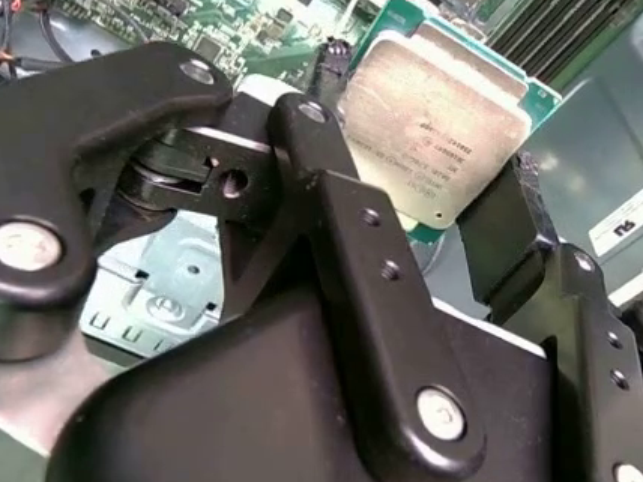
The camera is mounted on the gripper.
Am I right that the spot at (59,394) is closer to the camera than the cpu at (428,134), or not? yes
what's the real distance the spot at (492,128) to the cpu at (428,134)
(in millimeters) 15 millimetres
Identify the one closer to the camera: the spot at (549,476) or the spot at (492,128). the spot at (549,476)
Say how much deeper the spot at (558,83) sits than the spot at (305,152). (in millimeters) 202 millimetres
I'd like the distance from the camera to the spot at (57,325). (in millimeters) 66 millimetres
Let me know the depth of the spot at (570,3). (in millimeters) 277 millimetres
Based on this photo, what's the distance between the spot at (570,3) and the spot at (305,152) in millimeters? 235 millimetres
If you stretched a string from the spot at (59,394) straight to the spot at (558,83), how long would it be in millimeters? 301 millimetres
